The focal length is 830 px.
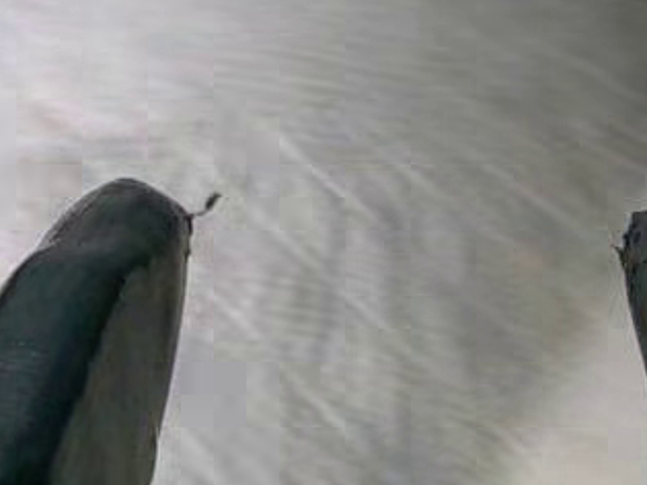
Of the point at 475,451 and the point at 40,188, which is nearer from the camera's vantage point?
the point at 475,451

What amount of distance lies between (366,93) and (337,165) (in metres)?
0.164

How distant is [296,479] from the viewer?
55.0cm

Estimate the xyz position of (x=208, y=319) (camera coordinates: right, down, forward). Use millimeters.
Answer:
(-88, 59, 648)

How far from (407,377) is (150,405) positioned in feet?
1.856

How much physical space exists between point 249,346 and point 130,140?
287 mm

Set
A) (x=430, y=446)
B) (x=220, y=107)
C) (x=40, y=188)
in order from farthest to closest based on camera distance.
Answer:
(x=220, y=107), (x=40, y=188), (x=430, y=446)

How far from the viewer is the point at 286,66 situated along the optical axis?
0.985 m

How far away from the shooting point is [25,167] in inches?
29.63

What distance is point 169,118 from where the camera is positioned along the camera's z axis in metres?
0.856

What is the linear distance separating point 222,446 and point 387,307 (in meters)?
0.198

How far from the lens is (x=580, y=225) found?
0.844 metres

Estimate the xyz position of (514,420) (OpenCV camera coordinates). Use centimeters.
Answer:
(14.2, 13.2, 62.5)

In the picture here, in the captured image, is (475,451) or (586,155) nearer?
(475,451)

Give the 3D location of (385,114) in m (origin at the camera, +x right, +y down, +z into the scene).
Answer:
(0.070, -0.146, 0.941)

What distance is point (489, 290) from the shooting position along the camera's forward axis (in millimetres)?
739

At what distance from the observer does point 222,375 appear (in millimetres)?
606

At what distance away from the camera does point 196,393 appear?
1.932ft

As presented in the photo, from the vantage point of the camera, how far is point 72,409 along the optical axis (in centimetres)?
6.2

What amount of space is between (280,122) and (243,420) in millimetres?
396

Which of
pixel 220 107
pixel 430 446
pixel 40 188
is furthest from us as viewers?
pixel 220 107

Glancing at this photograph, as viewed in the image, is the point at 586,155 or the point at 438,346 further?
the point at 586,155

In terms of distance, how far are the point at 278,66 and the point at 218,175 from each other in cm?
24.0
